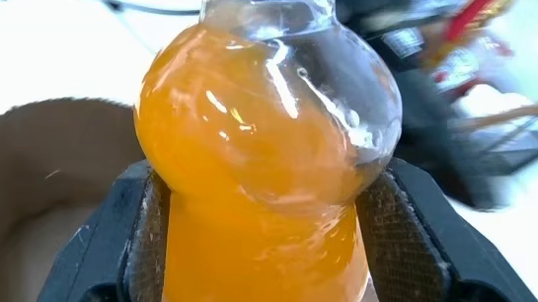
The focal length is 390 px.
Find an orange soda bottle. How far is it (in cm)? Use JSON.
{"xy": [269, 109], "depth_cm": 7.0}
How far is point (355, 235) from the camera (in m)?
0.089
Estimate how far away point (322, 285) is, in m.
0.087
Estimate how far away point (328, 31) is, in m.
0.073
